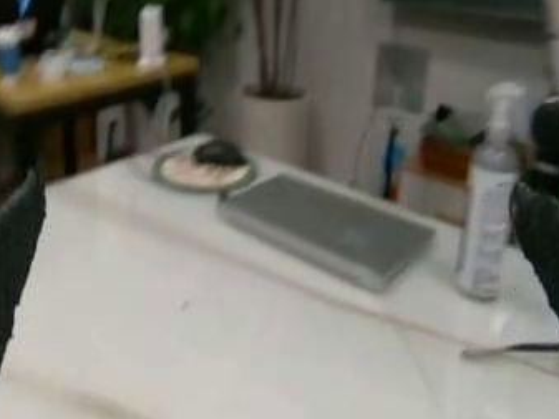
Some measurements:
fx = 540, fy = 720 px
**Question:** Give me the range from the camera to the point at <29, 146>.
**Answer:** 158 cm

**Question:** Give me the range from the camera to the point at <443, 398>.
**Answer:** 60 cm

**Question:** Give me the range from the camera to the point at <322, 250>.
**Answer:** 80 cm

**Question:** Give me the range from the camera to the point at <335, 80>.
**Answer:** 296 cm

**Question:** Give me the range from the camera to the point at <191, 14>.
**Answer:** 294 cm

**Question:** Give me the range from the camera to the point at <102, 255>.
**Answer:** 79 cm

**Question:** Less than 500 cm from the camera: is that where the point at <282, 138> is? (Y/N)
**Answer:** Y

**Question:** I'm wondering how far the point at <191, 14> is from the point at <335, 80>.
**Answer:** 84 cm

